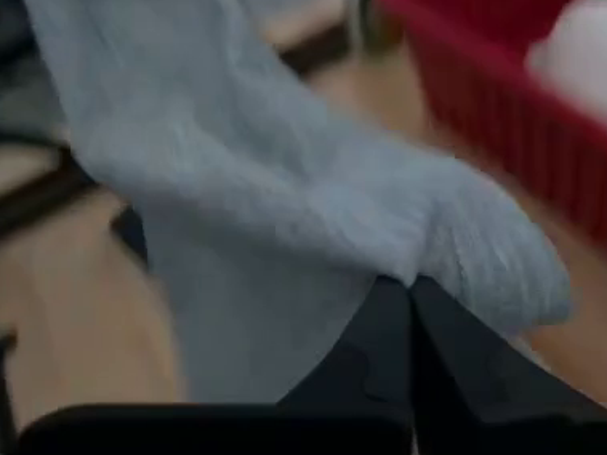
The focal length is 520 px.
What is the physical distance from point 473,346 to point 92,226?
715 millimetres

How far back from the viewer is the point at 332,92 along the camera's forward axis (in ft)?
2.548

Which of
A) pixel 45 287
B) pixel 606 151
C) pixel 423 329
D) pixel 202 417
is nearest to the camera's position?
pixel 202 417

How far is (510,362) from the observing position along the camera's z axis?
68 mm

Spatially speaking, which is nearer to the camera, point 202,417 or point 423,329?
point 202,417

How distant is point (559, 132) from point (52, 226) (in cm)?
64.5

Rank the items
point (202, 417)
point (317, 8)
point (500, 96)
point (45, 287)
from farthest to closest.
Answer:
point (317, 8) > point (45, 287) > point (500, 96) > point (202, 417)

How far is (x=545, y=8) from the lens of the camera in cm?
69.9

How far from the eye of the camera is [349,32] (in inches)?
32.54

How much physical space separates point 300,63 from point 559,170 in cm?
47.0

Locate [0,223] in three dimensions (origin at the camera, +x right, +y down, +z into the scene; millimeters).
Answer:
(-403, -6, 737)

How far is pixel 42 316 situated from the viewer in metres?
0.650

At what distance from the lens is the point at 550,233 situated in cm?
55.3

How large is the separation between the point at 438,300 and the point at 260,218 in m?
0.053

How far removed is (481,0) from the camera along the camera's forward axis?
2.072ft

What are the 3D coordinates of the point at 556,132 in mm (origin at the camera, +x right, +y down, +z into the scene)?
(230, -87, 449)

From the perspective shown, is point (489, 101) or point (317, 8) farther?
point (317, 8)

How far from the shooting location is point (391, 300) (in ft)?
0.302

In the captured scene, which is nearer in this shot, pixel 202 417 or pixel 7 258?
pixel 202 417

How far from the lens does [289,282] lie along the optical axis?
136 millimetres

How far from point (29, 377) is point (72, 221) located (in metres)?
0.217

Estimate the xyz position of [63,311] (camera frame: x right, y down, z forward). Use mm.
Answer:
(-281, 98, 647)

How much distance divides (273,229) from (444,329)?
0.192ft
